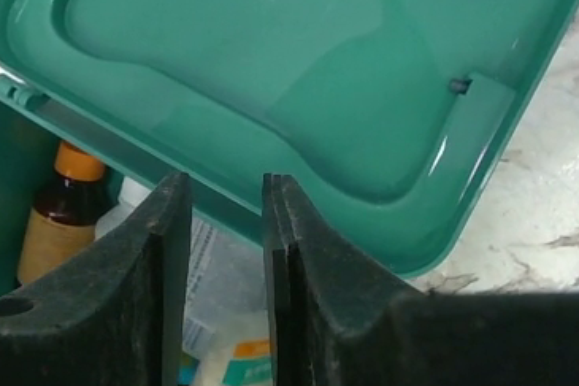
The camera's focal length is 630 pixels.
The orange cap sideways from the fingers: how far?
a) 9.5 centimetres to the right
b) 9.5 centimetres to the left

b

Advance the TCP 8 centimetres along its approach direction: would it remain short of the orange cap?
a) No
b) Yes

b

